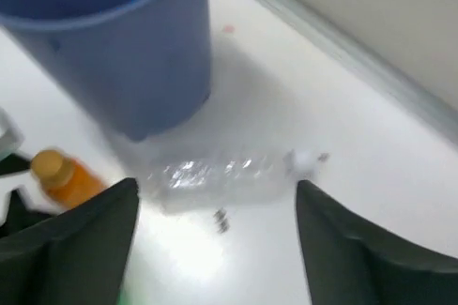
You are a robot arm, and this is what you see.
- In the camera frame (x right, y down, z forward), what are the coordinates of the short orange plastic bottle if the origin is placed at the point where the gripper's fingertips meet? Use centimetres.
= (-18.3, 2.8, 27.4)
